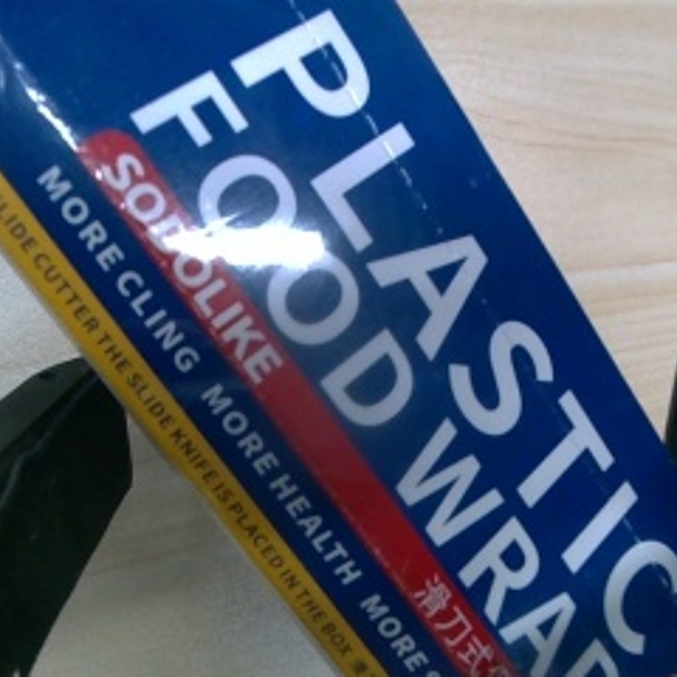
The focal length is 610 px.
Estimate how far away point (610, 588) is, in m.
0.074
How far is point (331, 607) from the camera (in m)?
0.065
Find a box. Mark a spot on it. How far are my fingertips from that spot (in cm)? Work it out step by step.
Where the fingertips would meet: pixel (388, 379), depth ≈ 11.4 cm
Box: pixel (373, 339), depth ≈ 6.5 cm
Ahead = object depth - fingertip depth = 6.5 - 11.4 = -4.9 cm
Right of the fingertips ≈ -0.6 cm
Down from the fingertips ≈ -0.7 cm
Straight-line distance = √(ahead² + right² + down²) = √((-4.9)² + (-0.6)² + (-0.7)²) = 5.0 cm
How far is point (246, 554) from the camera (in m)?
0.065
